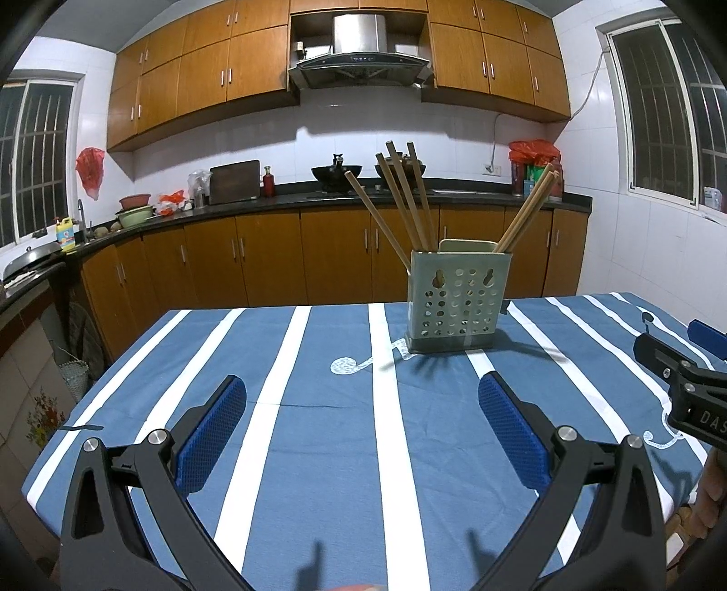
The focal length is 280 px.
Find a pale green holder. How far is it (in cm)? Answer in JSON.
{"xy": [455, 284], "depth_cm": 33.4}
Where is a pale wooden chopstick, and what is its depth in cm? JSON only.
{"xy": [415, 242], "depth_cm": 30.9}
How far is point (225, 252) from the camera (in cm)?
148.5
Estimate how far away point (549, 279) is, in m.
1.606
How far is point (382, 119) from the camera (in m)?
1.720
